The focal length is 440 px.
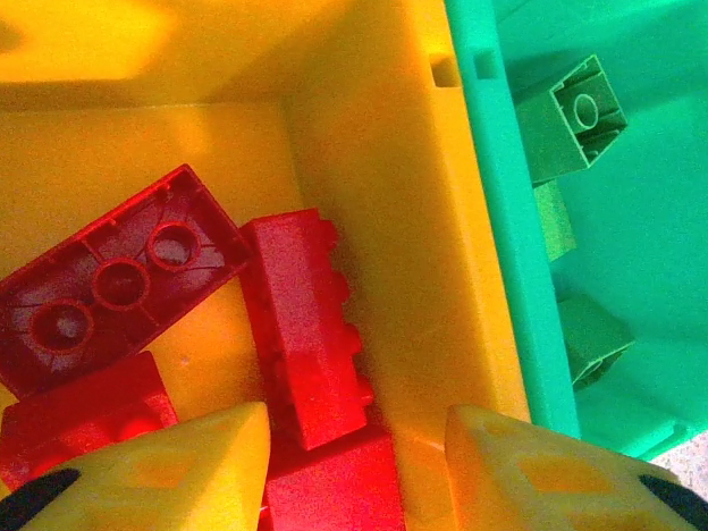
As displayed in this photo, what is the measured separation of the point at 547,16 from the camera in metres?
0.13

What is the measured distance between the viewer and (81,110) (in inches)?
4.84

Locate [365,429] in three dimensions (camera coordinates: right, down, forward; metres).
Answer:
(0.003, 0.048, 0.130)

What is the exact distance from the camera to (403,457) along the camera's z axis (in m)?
0.13

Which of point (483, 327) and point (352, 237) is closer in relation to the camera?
point (483, 327)

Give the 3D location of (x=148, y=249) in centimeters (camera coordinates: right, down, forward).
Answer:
(-5.1, -0.4, 10.8)

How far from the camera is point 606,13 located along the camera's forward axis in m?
0.14

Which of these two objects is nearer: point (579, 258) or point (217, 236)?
point (217, 236)

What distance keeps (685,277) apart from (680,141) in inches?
1.95

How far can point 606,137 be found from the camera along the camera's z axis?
0.540ft

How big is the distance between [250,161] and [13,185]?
0.211 feet

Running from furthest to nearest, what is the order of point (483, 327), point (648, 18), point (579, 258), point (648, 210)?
point (579, 258) → point (648, 210) → point (648, 18) → point (483, 327)

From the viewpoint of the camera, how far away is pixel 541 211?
0.18 meters

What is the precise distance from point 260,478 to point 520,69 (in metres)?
0.17

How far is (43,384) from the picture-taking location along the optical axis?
100 millimetres

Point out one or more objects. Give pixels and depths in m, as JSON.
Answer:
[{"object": "yellow-orange bin", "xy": [362, 131], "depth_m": 0.109}]

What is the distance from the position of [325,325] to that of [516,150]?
0.213 feet

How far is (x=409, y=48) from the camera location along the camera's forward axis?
0.09 meters
